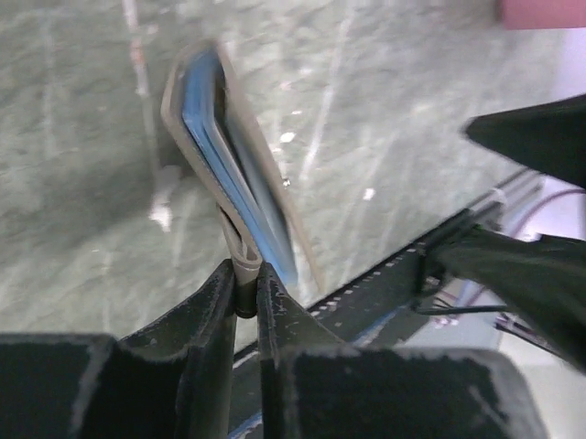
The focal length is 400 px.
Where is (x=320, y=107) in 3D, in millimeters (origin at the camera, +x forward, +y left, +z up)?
(246, -16, 69)

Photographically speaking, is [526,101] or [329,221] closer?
[329,221]

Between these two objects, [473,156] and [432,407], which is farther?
[473,156]

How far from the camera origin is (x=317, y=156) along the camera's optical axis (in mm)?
258

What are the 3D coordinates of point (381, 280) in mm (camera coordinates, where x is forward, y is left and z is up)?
(374, -82, -57)

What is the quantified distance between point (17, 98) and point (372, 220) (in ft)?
0.854

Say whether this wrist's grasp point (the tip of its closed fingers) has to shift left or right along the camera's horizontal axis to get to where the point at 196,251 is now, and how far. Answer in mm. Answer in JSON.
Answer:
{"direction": "left", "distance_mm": 35}

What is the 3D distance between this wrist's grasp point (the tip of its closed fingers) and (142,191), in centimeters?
6.8

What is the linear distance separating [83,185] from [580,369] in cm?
22.1

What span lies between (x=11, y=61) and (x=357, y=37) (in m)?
0.194

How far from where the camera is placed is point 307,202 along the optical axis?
0.265m

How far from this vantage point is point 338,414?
3.1cm

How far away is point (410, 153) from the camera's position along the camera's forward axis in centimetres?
34.3

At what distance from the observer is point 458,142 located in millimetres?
404

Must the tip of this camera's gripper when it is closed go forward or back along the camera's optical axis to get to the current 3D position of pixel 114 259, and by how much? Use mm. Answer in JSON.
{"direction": "forward", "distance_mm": 29}

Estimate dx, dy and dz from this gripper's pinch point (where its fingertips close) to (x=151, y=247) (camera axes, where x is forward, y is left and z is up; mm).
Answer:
(41, 53, 5)

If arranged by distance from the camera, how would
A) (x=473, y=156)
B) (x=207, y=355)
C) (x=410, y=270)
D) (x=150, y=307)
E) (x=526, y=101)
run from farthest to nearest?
(x=526, y=101), (x=473, y=156), (x=410, y=270), (x=150, y=307), (x=207, y=355)

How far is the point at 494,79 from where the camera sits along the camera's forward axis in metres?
0.422

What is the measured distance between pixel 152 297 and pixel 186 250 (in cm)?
3.0

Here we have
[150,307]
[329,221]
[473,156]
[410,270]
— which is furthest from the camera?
[473,156]

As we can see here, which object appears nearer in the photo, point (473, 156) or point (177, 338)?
point (177, 338)

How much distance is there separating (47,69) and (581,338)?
0.240 metres

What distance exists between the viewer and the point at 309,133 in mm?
246

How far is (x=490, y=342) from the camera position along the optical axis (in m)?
0.785

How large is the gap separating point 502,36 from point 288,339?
1.440ft

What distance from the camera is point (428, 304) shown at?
45.8cm

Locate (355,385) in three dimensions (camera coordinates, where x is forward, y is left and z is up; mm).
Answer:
(32, -5, -13)
